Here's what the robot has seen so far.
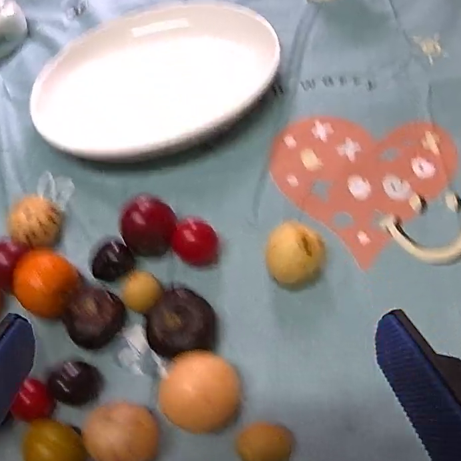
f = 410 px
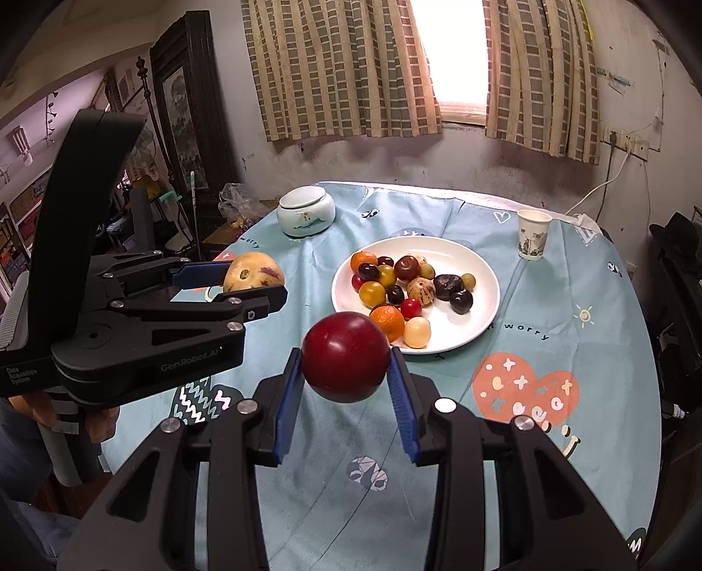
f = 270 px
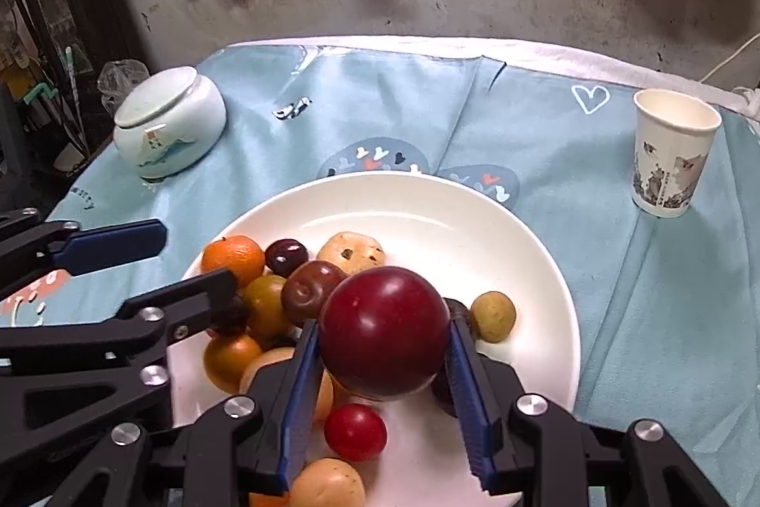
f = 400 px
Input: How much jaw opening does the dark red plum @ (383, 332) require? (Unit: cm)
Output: 3.5 centimetres
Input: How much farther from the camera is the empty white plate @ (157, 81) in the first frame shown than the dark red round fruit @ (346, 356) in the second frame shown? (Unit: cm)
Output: 31.2 centimetres
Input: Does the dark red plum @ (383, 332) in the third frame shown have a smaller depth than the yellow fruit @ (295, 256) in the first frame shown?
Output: Yes
